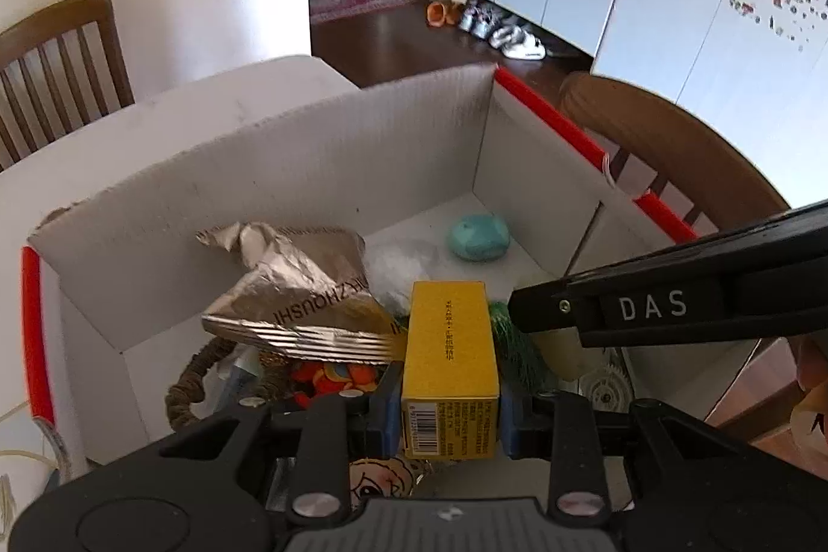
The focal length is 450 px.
<question>Report the depth value at the yellow carton at x=448, y=356. Measure in inches.</question>
<answer>Approx. 5.5 inches</answer>
<question>How wide is the yellow carton at x=448, y=356 where the fingers would close on it, in inches?</question>
<answer>Approx. 1.1 inches</answer>
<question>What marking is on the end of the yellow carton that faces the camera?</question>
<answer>It has a black and white barcode with small printed text beside it.</answer>
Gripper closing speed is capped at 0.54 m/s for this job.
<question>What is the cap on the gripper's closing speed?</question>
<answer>0.54 m/s</answer>
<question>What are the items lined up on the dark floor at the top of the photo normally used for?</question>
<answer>They are shoes, worn to cover and protect the feet when walking.</answer>
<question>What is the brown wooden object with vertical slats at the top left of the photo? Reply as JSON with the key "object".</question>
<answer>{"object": "chair"}</answer>
<question>I'd like the distance from the camera to the open white cardboard box at x=310, y=164. Measure in inches.</question>
<answer>Approx. 9.0 inches</answer>
